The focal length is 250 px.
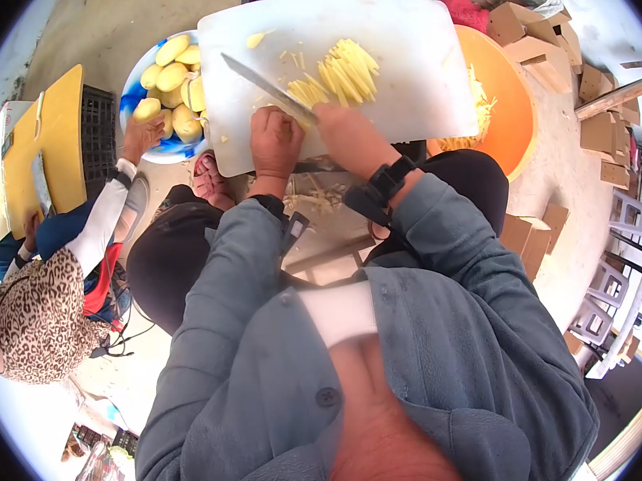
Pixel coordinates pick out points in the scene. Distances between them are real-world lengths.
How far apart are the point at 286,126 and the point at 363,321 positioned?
0.331 metres

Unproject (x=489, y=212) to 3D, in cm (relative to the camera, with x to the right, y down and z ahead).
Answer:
(25.8, -4.1, 31.1)

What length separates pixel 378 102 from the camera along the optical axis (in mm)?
396

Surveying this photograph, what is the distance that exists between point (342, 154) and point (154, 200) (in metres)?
0.656

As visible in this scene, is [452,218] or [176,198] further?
[176,198]

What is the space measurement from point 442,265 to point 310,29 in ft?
1.528

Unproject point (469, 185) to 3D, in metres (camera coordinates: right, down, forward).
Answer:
(0.221, -0.082, 0.313)

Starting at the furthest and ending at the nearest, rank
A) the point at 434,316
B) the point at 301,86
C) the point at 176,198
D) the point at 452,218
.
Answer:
the point at 176,198, the point at 301,86, the point at 452,218, the point at 434,316

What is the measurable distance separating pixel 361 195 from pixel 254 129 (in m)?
0.197

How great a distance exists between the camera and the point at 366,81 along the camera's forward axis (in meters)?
0.368

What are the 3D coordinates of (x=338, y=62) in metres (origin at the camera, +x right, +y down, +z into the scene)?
(0.029, -0.313, 0.351)

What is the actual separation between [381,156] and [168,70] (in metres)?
0.597

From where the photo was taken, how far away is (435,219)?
275 mm

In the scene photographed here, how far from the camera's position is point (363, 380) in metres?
0.166

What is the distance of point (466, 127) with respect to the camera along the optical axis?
433 mm

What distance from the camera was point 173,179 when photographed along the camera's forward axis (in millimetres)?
647

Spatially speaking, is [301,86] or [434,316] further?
[301,86]

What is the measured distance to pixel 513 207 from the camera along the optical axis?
0.851 metres

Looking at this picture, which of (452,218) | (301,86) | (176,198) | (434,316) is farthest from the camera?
(176,198)

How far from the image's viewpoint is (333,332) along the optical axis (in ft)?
0.594

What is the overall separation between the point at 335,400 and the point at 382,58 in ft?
1.706

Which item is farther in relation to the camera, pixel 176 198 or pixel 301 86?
pixel 176 198

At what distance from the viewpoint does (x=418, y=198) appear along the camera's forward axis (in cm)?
27.7
